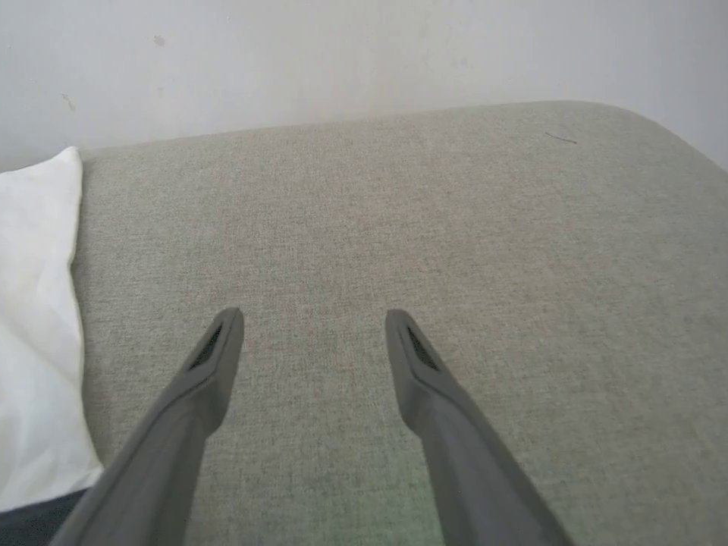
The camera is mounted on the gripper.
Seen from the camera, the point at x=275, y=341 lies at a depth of 16 centimetres.
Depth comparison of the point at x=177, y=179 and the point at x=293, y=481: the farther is the point at x=177, y=179.
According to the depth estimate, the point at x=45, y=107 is 37 centimetres from the camera.
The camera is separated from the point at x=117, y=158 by 27 centimetres.
